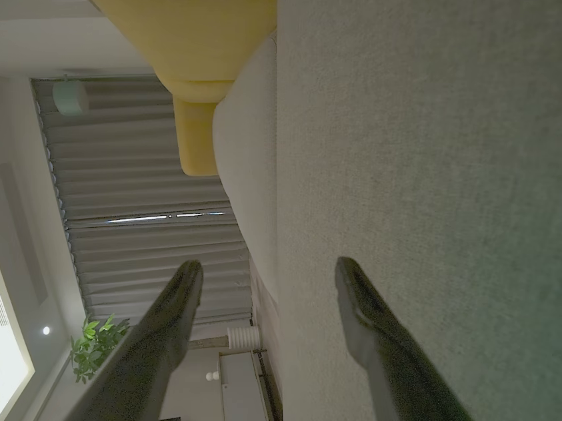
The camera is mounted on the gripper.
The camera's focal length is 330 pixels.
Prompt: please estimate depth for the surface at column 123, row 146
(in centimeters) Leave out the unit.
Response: 342.4

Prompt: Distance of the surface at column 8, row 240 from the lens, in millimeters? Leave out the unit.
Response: 2908

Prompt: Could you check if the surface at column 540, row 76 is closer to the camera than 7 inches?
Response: Yes

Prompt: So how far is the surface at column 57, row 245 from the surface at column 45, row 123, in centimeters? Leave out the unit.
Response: 127.5

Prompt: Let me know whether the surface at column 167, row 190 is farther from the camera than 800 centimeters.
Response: No

